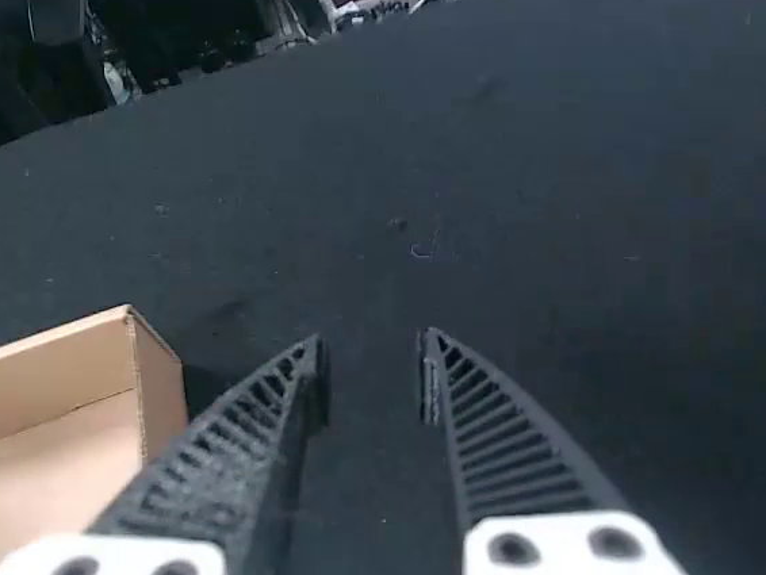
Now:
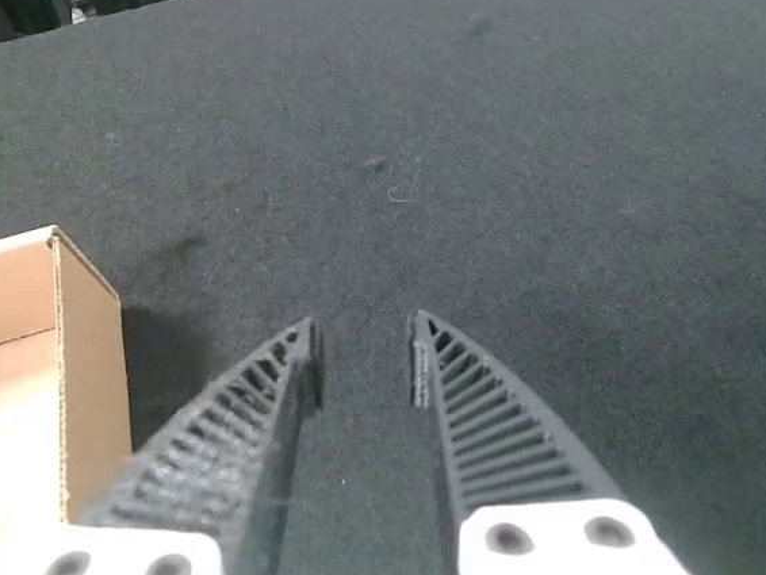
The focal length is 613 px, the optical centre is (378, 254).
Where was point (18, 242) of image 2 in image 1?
[96, 320]
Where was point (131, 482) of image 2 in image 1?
on the gripper
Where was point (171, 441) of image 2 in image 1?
on the gripper
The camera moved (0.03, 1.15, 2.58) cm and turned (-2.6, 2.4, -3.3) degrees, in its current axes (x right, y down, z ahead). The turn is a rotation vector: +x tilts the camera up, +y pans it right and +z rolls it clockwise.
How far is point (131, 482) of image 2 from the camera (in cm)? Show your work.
In image 1: it moves with the camera, so can't triangulate
Depth by eye ≈ 8.3 cm
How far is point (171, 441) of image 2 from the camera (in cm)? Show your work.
In image 1: it moves with the camera, so can't triangulate
Depth by eye ≈ 8.9 cm
